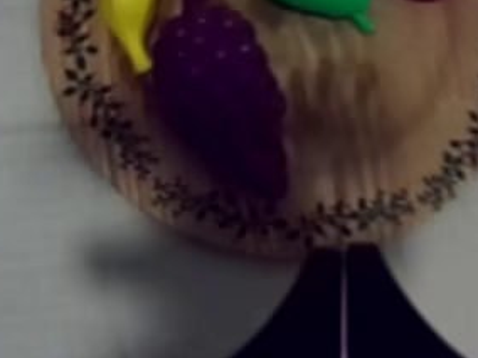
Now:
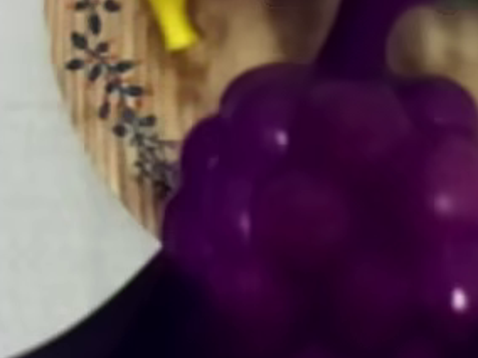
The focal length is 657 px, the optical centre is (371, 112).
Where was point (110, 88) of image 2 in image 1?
[97, 104]
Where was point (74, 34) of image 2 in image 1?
[67, 70]
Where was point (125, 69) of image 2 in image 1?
[106, 91]
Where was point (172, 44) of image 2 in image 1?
[138, 69]
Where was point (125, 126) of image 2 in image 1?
[110, 130]
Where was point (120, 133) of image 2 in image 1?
[107, 135]
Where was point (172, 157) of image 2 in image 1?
[146, 147]
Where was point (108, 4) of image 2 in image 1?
[89, 48]
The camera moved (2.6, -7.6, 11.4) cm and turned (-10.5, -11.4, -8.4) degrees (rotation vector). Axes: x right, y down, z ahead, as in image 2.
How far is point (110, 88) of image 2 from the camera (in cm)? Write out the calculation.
In image 1: (97, 104)
Lens distortion: too large to triangulate
Estimated depth ≈ 24.5 cm
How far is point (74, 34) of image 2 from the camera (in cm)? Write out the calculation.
In image 1: (67, 70)
Lens distortion: too large to triangulate
Estimated depth ≈ 24.2 cm
